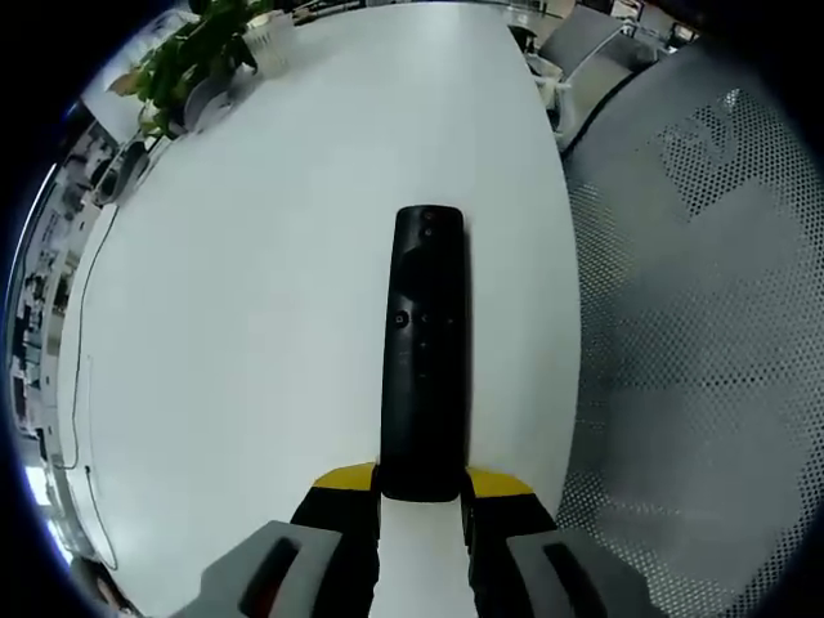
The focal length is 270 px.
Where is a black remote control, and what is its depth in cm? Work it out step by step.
Pixel: (428, 337)
Edge pixels: (385, 352), (466, 355)
Apparent span = √((466 - 385)² + (355 - 352)²) = 81 px
Actual span ≈ 3.5 cm
Depth = focal length × actual span / apparent span = 270 × 3.5 / 81 = 11.7 cm
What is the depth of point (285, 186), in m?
0.172
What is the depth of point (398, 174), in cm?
16.6
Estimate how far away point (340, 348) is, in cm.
14.1
